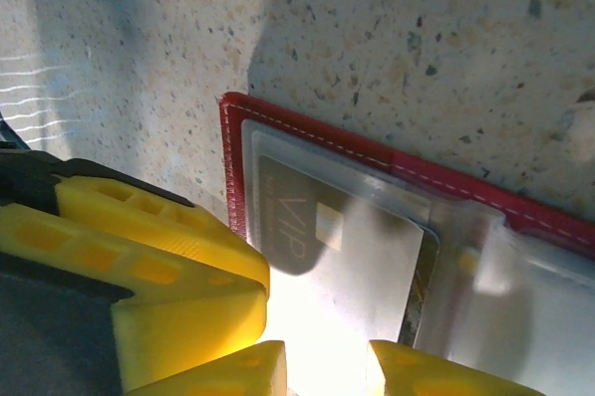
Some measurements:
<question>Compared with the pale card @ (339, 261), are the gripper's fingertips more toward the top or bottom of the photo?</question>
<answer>Bottom.</answer>
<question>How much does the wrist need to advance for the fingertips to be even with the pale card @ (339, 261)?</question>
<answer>19 millimeters.</answer>
